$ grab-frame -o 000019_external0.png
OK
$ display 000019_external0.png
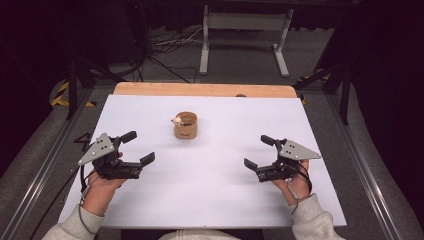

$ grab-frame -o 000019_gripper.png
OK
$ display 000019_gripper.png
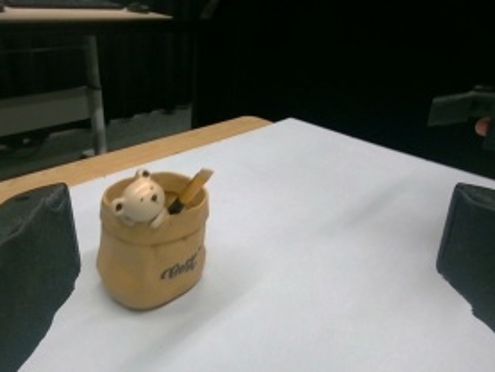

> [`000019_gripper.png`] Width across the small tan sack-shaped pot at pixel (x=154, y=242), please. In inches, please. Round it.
3 inches
